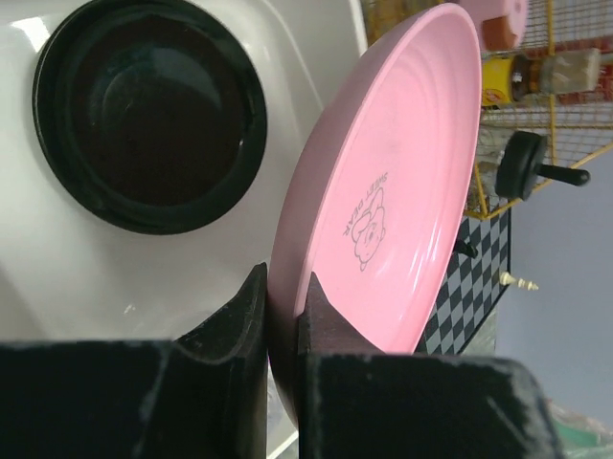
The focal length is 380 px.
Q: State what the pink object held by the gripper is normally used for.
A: It is normally used for serving or holding food.
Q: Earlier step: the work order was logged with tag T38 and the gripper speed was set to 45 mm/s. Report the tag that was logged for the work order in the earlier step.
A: The work order was logged with tag T38.
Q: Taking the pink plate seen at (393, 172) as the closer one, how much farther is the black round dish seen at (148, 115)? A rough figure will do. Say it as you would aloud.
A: Four centimetres.
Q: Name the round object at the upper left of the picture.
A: A black dish
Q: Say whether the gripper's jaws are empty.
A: No, the gripper's jaws are holding something.
